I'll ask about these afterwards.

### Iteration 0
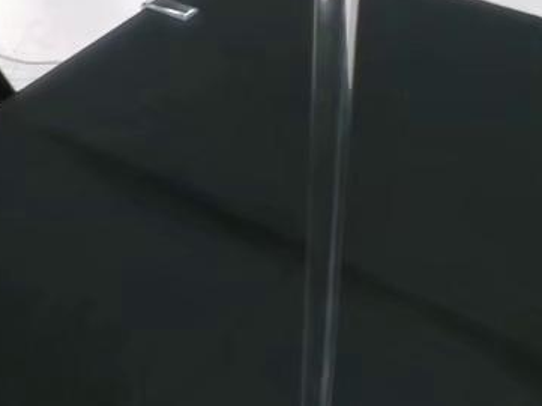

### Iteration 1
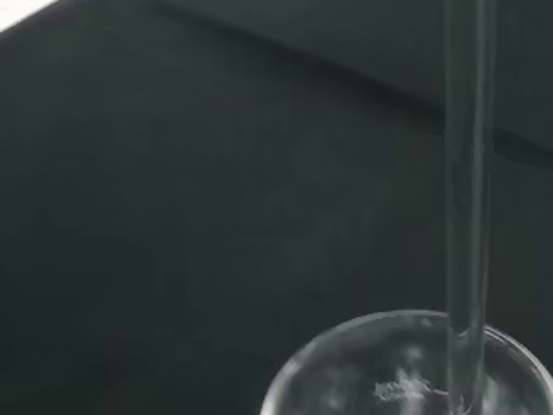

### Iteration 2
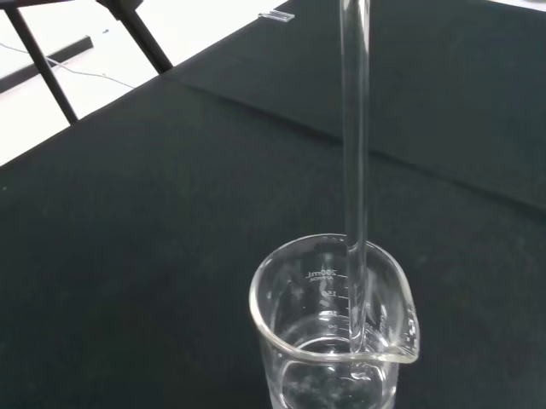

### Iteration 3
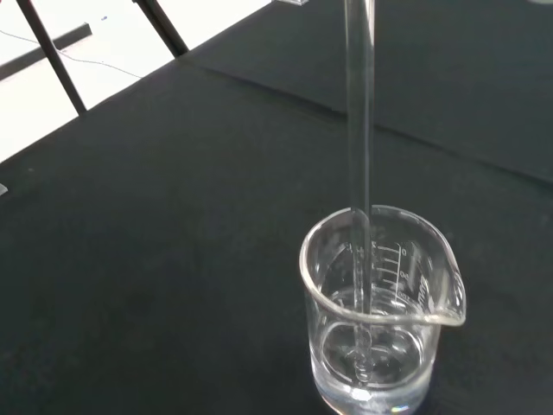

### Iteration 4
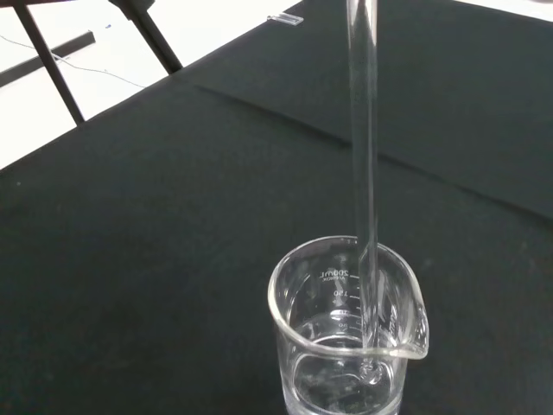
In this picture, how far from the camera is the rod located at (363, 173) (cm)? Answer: approximately 44 cm
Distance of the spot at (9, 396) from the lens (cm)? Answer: approximately 31 cm
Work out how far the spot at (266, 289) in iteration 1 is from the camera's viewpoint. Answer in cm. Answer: approximately 39 cm
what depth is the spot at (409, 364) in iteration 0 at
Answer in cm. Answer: approximately 49 cm
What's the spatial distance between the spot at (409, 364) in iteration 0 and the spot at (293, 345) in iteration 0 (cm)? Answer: approximately 6 cm
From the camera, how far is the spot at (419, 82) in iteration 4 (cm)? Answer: approximately 54 cm
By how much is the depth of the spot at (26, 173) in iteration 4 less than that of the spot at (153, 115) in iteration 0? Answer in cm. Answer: 18 cm
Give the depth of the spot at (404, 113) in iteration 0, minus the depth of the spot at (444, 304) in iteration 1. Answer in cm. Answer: 28 cm
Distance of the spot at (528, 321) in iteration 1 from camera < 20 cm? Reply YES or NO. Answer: NO
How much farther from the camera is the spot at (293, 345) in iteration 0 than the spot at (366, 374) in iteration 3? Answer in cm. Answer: 25 cm
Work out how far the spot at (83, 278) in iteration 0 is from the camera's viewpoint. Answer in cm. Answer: approximately 53 cm
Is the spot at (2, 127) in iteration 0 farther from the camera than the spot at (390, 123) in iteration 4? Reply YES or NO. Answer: YES
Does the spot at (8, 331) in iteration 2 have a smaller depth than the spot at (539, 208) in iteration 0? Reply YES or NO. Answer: YES
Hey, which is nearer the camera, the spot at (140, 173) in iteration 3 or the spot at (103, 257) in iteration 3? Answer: the spot at (103, 257) in iteration 3
